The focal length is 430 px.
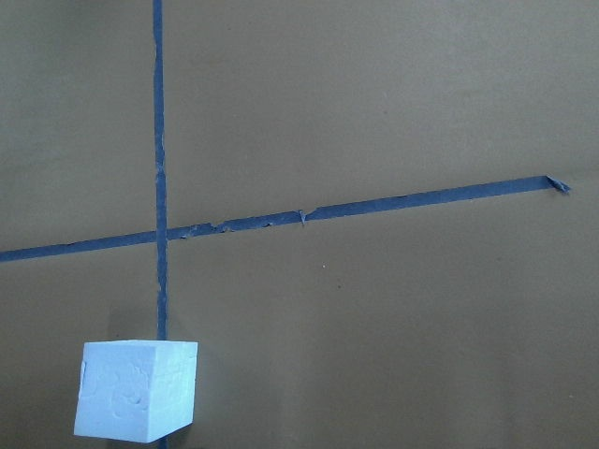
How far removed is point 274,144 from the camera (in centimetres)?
36.5

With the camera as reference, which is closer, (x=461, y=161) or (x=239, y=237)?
(x=461, y=161)

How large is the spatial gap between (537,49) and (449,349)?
0.233 m

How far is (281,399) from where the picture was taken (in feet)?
1.063

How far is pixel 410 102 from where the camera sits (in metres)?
0.342

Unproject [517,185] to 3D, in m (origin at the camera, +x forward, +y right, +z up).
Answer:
(0.310, 0.155, 0.027)

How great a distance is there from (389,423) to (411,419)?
1.5cm

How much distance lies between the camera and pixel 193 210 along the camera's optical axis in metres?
0.372

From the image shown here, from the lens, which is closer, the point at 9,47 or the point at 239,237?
the point at 239,237

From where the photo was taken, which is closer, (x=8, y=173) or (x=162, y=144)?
(x=162, y=144)

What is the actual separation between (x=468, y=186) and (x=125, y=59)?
33.9 cm

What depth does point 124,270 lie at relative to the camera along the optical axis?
37.8 centimetres

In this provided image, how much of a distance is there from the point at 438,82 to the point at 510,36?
63mm

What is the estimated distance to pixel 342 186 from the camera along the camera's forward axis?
343 mm

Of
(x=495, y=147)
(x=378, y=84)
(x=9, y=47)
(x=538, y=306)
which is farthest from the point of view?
(x=9, y=47)

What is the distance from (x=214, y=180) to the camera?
37.3 cm

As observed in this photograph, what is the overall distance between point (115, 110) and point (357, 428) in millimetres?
350

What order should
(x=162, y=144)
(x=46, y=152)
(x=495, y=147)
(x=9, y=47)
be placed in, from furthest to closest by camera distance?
(x=9, y=47) > (x=46, y=152) > (x=162, y=144) > (x=495, y=147)

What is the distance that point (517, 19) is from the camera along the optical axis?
1.094ft

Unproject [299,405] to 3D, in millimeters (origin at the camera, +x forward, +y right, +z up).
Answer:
(320, -1, -135)

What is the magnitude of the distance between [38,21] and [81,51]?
77 millimetres

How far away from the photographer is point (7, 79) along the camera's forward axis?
1.500 feet

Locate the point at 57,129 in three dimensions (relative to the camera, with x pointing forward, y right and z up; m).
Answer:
(0.427, -0.240, 0.093)
